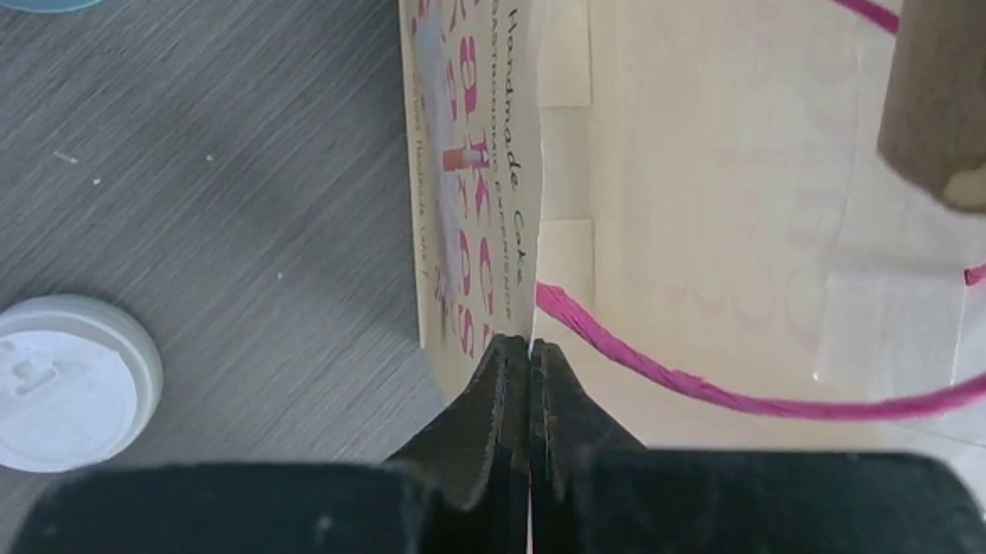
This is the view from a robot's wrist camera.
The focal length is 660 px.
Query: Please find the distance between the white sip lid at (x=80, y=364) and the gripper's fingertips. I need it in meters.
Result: It's 0.283 meters.
